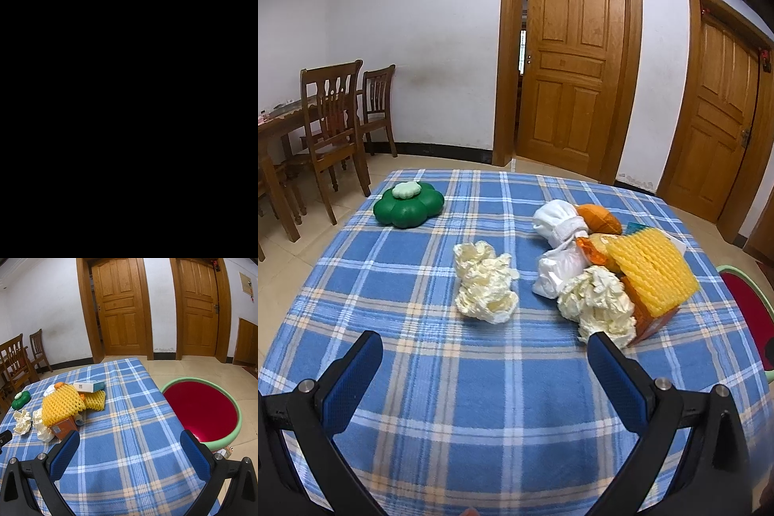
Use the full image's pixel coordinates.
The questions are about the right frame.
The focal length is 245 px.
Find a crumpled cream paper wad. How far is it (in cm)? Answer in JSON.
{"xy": [486, 288], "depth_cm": 18.2}
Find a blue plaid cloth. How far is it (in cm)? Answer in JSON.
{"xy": [490, 417], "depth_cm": 14.3}
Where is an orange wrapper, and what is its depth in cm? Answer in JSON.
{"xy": [603, 218], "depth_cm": 24.1}
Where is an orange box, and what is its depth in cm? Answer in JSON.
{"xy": [655, 322], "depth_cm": 15.5}
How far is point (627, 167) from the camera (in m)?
1.50
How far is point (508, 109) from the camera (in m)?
1.65
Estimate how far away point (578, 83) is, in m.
1.43
